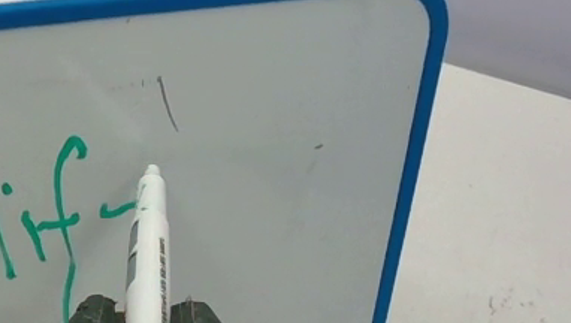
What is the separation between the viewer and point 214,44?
0.19m

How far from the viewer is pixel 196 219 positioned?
21.5cm

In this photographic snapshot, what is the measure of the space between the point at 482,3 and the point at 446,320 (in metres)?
0.31

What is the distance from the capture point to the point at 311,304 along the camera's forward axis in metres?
0.26

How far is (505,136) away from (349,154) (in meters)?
0.34

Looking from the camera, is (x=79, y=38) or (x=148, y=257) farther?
(x=79, y=38)

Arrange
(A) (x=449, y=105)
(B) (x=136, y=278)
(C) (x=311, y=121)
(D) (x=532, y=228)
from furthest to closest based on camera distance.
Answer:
(A) (x=449, y=105), (D) (x=532, y=228), (C) (x=311, y=121), (B) (x=136, y=278)

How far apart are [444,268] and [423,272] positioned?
0.01 metres

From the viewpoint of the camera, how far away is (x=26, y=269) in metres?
0.20

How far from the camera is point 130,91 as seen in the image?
183mm

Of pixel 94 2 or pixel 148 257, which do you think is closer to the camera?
pixel 148 257

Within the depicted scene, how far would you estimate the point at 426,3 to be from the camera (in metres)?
0.20

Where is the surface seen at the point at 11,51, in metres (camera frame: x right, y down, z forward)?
(-0.072, -0.029, 0.164)

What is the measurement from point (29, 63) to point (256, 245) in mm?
102

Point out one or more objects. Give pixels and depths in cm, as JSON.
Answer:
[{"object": "white marker", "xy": [145, 280], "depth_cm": 13.7}]

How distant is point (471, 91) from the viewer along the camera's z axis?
57.3 centimetres

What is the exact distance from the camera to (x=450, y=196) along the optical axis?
475 mm

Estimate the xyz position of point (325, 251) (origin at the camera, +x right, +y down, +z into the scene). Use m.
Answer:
(0.014, 0.034, 0.244)
